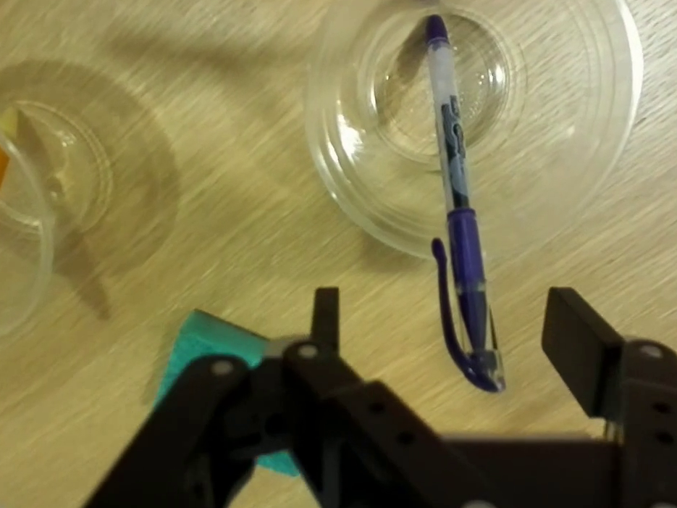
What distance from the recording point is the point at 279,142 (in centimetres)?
23.4

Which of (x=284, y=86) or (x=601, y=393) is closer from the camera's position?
(x=601, y=393)

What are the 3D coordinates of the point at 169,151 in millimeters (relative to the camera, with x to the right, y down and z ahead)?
(-75, -46, 238)

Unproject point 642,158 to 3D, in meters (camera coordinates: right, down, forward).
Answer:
(0.133, -0.042, 0.232)

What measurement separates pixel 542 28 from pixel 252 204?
0.143 m

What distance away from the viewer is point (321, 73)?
0.730ft

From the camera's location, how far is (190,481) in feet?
0.278

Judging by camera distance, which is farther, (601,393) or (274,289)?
(274,289)

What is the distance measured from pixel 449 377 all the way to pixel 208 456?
0.663 feet

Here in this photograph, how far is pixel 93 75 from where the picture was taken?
0.226 meters

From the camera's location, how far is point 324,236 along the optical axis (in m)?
0.250

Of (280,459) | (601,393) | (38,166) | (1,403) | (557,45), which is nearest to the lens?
(601,393)

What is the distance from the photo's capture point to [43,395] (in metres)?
0.289

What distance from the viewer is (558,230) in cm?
24.6

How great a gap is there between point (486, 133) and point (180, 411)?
180 mm

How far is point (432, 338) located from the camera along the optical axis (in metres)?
0.268

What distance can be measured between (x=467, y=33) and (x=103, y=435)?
27.6 centimetres
